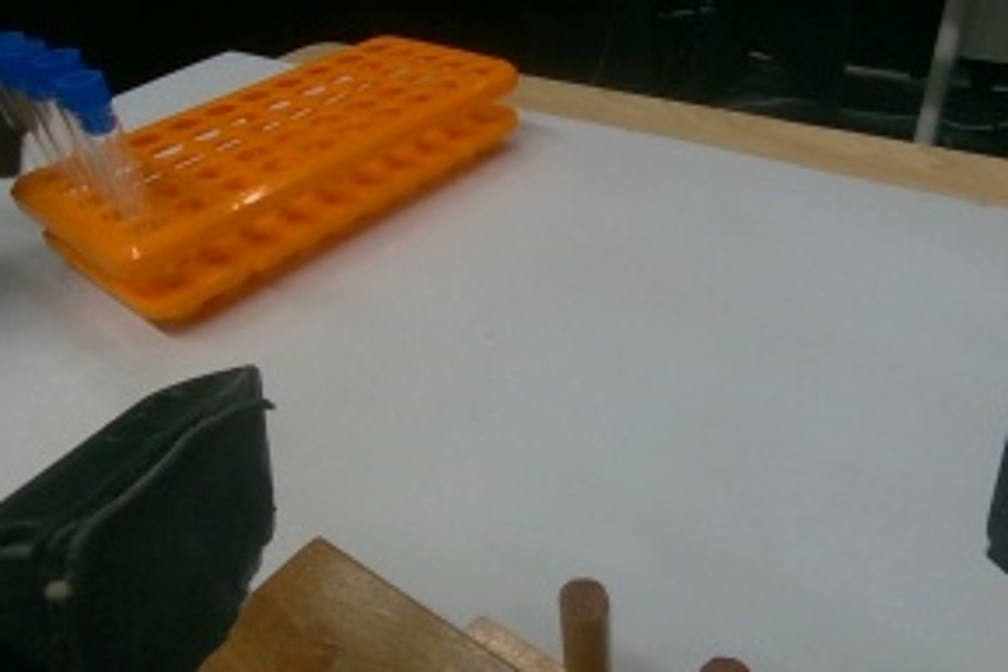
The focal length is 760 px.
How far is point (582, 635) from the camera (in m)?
0.140
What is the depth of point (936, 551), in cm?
22.5
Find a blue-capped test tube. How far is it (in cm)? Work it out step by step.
Position in the image: (82, 85)
Edge pixels: (75, 70), (123, 213)
Span in the image = sqrt((123 - 75)^2 + (213 - 70)^2) = 151 px
Actual span: about 5.6 cm
Depth = focal length * actual span / span in the image = 760 * 5.6 / 151 = 28.2 cm
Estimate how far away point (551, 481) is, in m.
0.257
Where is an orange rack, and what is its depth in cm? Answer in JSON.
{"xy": [281, 162], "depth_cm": 36.2}
